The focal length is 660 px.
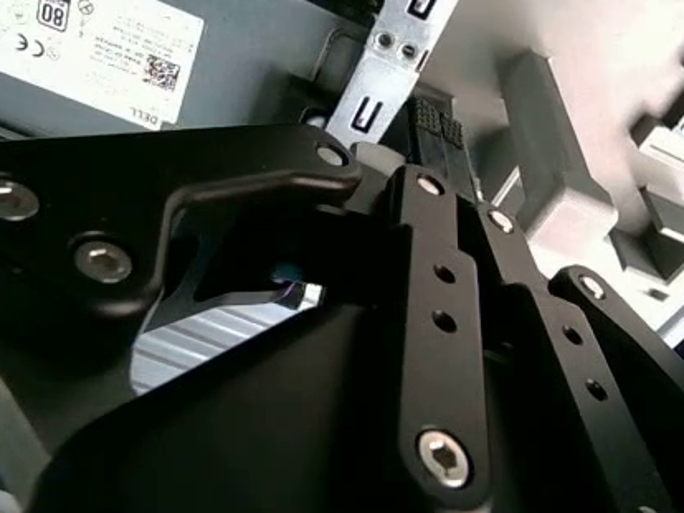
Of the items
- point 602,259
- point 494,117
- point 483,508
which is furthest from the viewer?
point 602,259

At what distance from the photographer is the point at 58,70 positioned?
204 mm

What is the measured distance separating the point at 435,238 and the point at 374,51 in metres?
0.086

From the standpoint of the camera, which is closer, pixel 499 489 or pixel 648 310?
pixel 499 489

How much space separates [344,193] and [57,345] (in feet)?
0.191

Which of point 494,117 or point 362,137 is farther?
point 494,117

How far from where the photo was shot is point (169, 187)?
0.303 ft

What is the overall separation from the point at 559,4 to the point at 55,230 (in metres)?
0.309

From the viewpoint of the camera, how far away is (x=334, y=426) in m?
0.074

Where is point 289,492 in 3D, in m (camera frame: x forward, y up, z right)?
(0.065, -0.023, -0.005)

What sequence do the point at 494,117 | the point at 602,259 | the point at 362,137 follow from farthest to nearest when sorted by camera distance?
the point at 602,259 > the point at 494,117 > the point at 362,137

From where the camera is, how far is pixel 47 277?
71 millimetres

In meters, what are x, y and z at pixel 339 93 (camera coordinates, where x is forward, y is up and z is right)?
(0.195, 0.050, -0.001)

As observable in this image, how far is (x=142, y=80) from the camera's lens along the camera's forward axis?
20.3 cm

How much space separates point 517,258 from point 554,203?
0.122 metres

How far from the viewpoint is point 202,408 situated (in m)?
0.069

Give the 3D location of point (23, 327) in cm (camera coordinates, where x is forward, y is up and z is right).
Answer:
(7.3, -0.8, -3.4)

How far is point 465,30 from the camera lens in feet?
1.098

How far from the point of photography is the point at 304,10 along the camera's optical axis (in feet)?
0.603

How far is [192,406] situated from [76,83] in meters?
0.169

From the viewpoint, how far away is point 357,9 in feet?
0.632

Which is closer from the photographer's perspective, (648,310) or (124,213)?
(124,213)

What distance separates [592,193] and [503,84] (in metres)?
0.136
